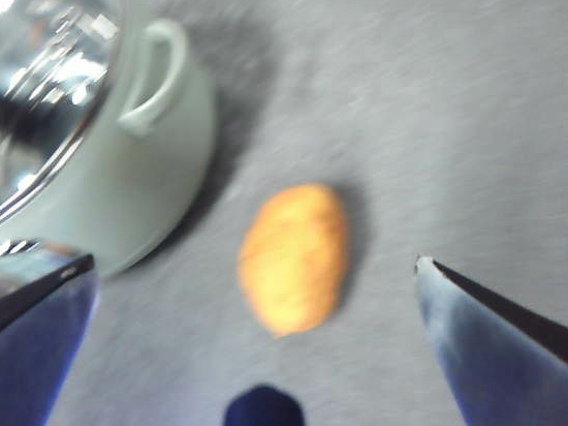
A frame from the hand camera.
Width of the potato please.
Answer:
6.9 centimetres, roughly.
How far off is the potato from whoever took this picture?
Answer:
27.3 centimetres or so.
